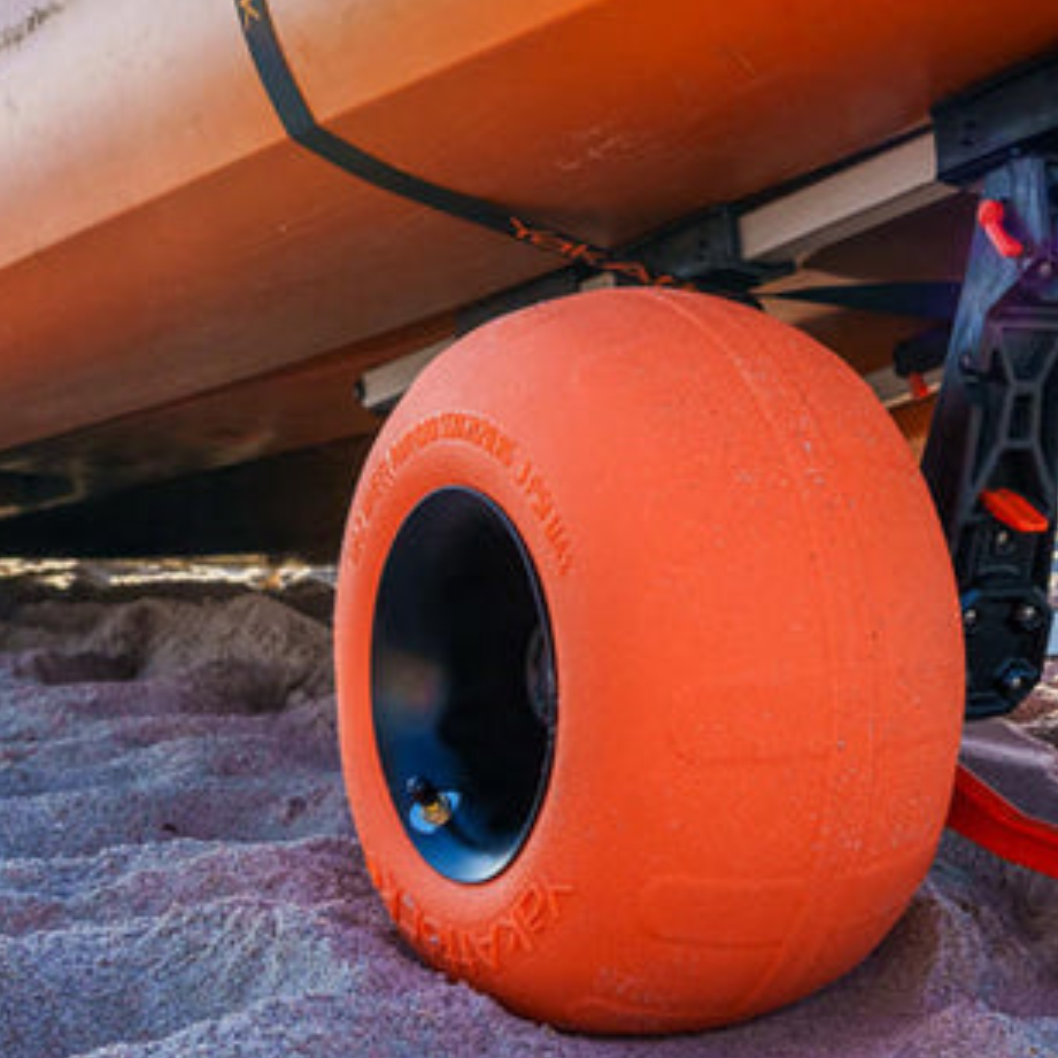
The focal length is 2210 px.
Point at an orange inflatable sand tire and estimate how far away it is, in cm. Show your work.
Pixel: (646, 663)
Edges: (625, 291), (666, 1028)
Span in the image = sqrt((666 - 625)^2 + (1028 - 291)^2) = 738 px
Physical span ≈ 27.3 cm
Depth = focal length * physical span / span in the image = 2210 * 27.3 / 738 = 81.8 cm
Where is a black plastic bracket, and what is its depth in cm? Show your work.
Pixel: (1014, 404)
Edges: (980, 715), (1049, 156)
Span in the image = sqrt((1049 - 980)^2 + (715 - 156)^2) = 563 px
Physical span ≈ 24.3 cm
Depth = focal length * physical span / span in the image = 2210 * 24.3 / 563 = 95.4 cm
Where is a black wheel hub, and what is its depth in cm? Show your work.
Pixel: (463, 684)
Edges: (453, 491), (473, 883)
Span in the image = sqrt((473 - 453)^2 + (883 - 491)^2) = 393 px
Physical span ≈ 16.9 cm
Depth = focal length * physical span / span in the image = 2210 * 16.9 / 393 = 95.0 cm
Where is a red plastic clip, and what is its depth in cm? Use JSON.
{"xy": [1045, 846], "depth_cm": 91.1}
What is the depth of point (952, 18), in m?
0.914
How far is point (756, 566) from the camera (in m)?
0.798
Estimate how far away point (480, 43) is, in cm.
97.5
